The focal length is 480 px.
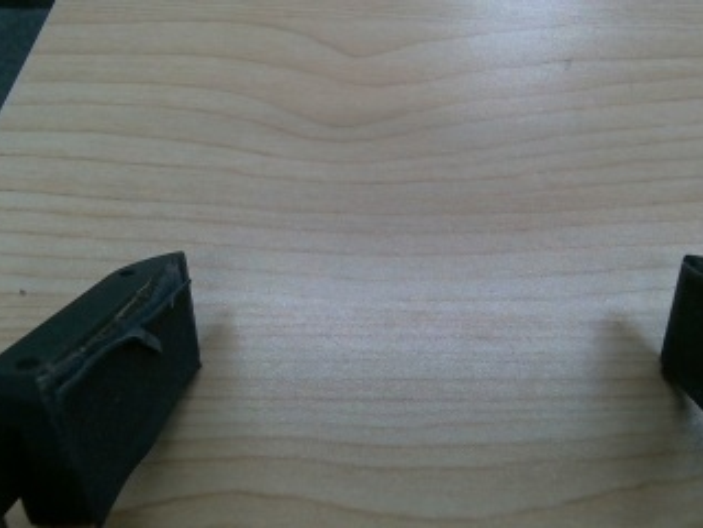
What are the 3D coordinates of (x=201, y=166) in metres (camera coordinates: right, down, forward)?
(-0.037, -0.024, 0.121)

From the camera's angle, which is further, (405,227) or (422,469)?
(405,227)

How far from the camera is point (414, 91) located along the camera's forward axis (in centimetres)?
12.6

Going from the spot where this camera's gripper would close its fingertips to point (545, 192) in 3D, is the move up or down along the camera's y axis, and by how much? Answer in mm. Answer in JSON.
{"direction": "up", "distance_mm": 25}

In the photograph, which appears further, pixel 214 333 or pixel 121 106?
pixel 121 106

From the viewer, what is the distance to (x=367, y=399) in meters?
0.095

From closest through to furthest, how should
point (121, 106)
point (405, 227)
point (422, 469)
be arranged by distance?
1. point (422, 469)
2. point (405, 227)
3. point (121, 106)

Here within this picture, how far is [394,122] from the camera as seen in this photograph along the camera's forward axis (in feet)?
0.401

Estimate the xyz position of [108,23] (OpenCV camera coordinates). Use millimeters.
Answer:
(-72, -71, 145)

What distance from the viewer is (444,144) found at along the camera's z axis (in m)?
0.118

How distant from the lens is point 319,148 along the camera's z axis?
4.75 inches

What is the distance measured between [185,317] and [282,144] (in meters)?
0.056

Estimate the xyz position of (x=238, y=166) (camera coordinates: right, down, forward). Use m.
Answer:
(-0.028, -0.024, 0.120)

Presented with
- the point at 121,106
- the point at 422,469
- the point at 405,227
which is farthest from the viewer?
the point at 121,106

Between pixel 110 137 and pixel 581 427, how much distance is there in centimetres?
13.0

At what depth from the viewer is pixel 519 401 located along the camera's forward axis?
92 millimetres

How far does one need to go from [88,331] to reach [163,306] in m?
0.013

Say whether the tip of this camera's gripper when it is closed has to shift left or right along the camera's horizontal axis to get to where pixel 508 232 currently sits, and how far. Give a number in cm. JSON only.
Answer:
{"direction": "right", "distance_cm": 1.9}

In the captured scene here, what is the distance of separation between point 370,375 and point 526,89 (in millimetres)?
85

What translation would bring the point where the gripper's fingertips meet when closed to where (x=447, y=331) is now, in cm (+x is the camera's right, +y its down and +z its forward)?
(0.4, 0.6, -1.4)

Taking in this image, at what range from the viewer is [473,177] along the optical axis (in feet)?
0.373

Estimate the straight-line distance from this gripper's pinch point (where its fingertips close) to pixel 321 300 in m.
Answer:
0.024

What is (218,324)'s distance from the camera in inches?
4.09

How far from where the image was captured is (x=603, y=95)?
121 mm

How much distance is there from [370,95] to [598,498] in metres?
0.105

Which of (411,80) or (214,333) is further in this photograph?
(411,80)

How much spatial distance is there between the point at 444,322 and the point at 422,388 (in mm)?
15
